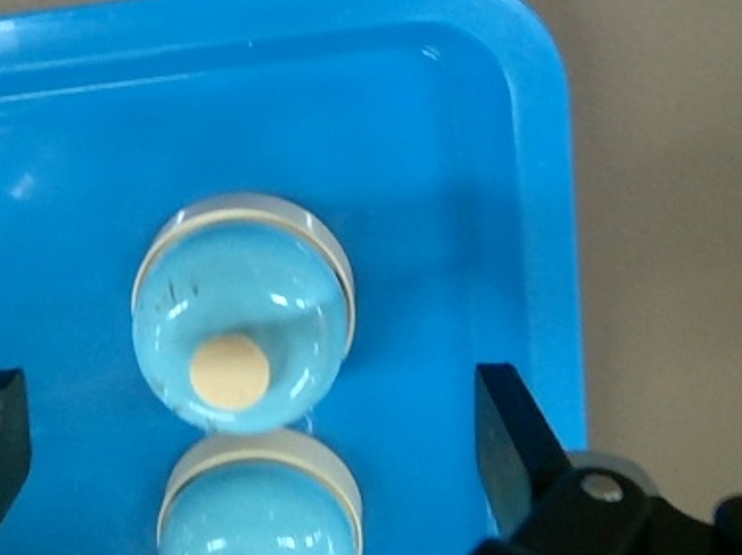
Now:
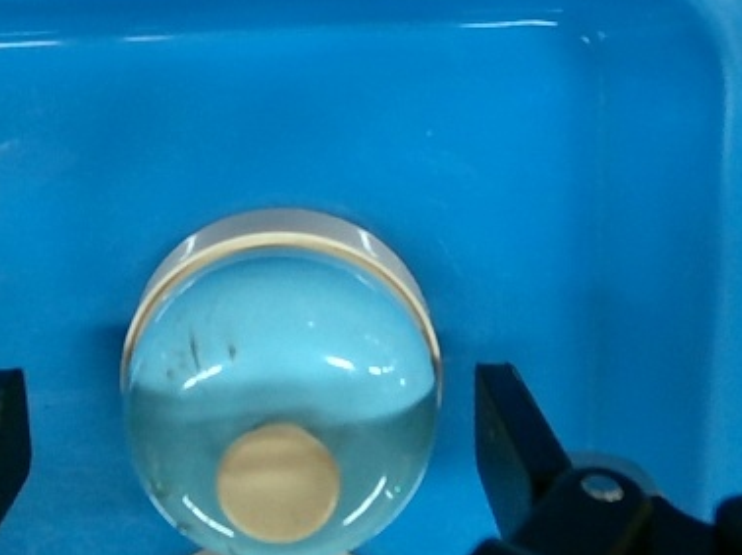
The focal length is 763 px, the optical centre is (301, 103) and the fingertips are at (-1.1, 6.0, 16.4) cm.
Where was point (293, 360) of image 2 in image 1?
[236, 292]
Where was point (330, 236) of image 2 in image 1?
[266, 209]
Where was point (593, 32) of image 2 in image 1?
[436, 55]
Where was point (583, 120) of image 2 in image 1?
[440, 116]
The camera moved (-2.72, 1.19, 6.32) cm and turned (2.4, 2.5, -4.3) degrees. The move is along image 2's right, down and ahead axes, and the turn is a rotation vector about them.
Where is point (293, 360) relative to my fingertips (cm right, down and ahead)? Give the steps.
In image 1: (236, 292)
Lens distortion: small
With the camera's turn undone = (236, 292) rotated by (-2.4, -2.5, 4.3) degrees = (186, 321)
Shift in x = 186 - 293 = -107 px
Pixels from centre = 186 - 301 = -115 px
Depth = (focal length · move right - pixels from centre · move ahead) / shift = (763 · (-2.72) - (-115) · 6.32) / (-107) = (-2075.36 - (-726.8)) / (-107) = -1348.56 / (-107) = 12.6 cm
Right of the camera = (x - centre x) · depth / focal length = (293 - 301) · 12.6 / 763 = -0.1 cm
Down from the camera = (y - centre y) · depth / focal length = (360 - 103) · 12.6 / 763 = 4.2 cm
Offset = (right, down, depth) - fingertips = (-0.1, 4.2, 12.6) - (-1.1, 6.0, 16.4) = (1.0, -1.8, -3.8) cm
Between the fingers? no
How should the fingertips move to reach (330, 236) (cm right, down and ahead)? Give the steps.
In image 1: (266, 209)
Lens distortion: small
With the camera's turn undone = (266, 209) rotated by (-2.4, -2.5, 4.3) degrees = (223, 238)
Shift in x = 223 - 330 = -107 px
Pixels from centre = 223 - 301 = -78 px
Depth = (focal length · move right - pixels from centre · move ahead) / shift = (763 · (-2.72) - (-78) · 6.32) / (-107) = (-2075.36 - (-492.96)) / (-107) = -1582.4 / (-107) = 14.8 cm
Right of the camera = (x - centre x) · depth / focal length = (330 - 301) · 14.8 / 763 = 0.6 cm
Down from the camera = (y - centre y) · depth / focal length = (236 - 103) · 14.8 / 763 = 2.6 cm
Offset = (right, down, depth) - fingertips = (0.6, 2.6, 14.8) - (-1.1, 6.0, 16.4) = (1.7, -3.4, -1.6) cm
Between the fingers? no
